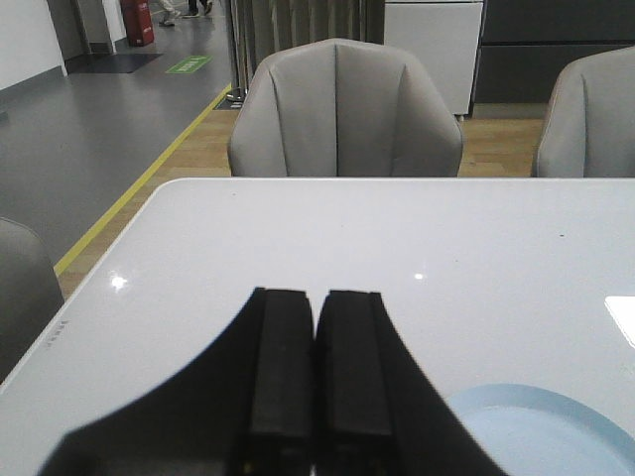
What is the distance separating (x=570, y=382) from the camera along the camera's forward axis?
1.504ft

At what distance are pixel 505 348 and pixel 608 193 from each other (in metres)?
0.417

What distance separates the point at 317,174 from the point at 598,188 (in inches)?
22.01

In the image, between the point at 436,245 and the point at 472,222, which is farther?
the point at 472,222

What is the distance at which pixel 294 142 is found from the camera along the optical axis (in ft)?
3.535

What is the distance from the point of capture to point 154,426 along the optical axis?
6.6cm

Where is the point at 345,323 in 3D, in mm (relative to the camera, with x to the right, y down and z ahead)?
(6, 22, 99)

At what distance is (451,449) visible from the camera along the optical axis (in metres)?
0.069

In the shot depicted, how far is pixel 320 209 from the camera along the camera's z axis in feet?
2.485

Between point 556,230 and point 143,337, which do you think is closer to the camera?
point 143,337

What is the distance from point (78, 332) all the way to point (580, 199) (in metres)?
0.718

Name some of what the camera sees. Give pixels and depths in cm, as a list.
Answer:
- grey padded chair [343,109]: 109.4 cm

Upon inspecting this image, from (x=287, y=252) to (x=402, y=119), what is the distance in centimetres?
51.8

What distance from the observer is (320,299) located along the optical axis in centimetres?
57.0

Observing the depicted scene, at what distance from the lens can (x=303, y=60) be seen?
106.7 centimetres

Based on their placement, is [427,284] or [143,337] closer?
[143,337]

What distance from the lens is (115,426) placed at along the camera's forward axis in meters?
0.065

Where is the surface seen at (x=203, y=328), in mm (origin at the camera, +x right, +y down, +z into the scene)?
(-125, 124, 535)
